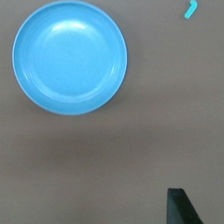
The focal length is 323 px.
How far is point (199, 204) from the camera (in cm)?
62.3
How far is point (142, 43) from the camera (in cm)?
57.4
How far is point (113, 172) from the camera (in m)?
0.614
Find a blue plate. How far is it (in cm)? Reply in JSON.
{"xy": [70, 57], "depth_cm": 57.4}
